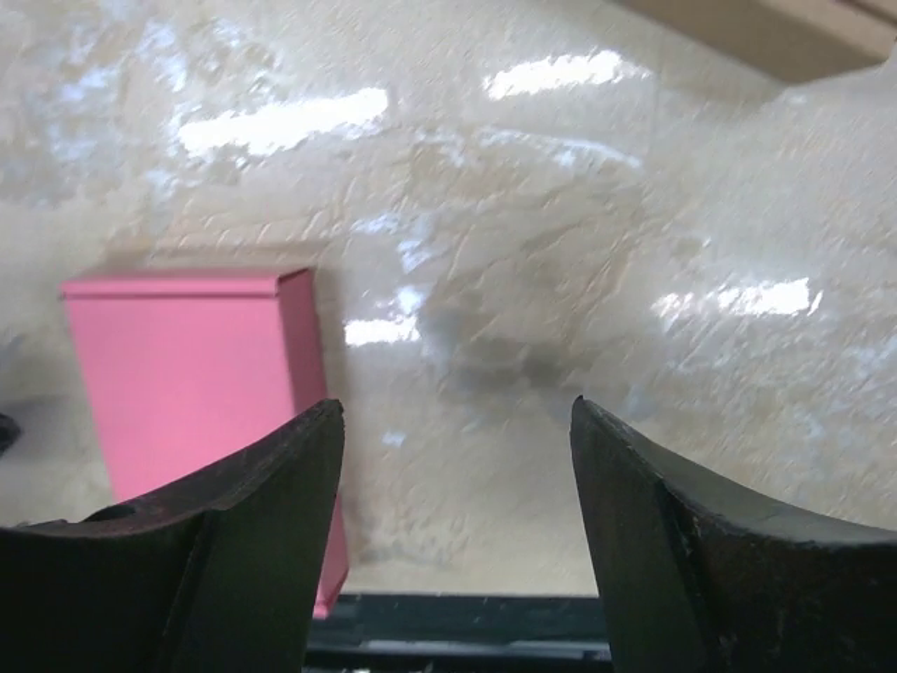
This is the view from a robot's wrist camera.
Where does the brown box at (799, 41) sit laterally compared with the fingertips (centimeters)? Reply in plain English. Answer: The sideways correction needed to align the end effector with the brown box at (799, 41) is 7.2 cm to the right.
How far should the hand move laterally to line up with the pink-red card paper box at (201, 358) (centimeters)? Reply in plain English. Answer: With respect to the gripper tips, the lateral displacement of the pink-red card paper box at (201, 358) is 8.4 cm to the left.
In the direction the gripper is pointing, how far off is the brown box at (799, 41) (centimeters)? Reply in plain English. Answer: In the gripper's forward direction, the gap from the tips to the brown box at (799, 41) measures 4.0 cm.
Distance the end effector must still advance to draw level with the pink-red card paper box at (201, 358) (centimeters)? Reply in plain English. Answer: Depth-wise, along the approach, the pink-red card paper box at (201, 358) lies in front of the fingers by 3.1 cm.
